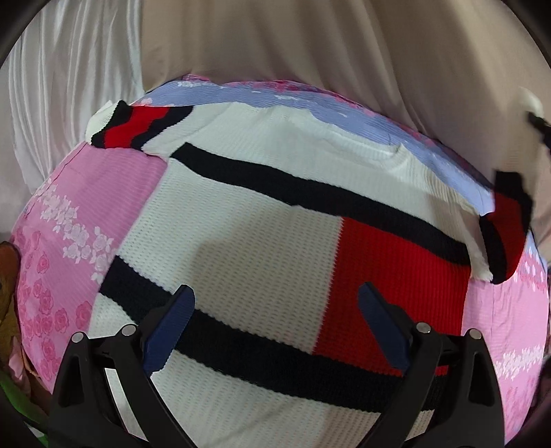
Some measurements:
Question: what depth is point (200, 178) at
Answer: It's about 0.250 metres away.

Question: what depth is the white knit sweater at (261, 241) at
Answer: It's about 0.218 metres away.

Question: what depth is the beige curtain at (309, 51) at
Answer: It's about 0.376 metres away.

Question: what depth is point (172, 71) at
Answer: It's about 0.401 metres away.

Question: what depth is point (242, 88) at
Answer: It's about 0.421 metres away.

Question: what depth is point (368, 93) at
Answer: It's about 0.412 metres away.

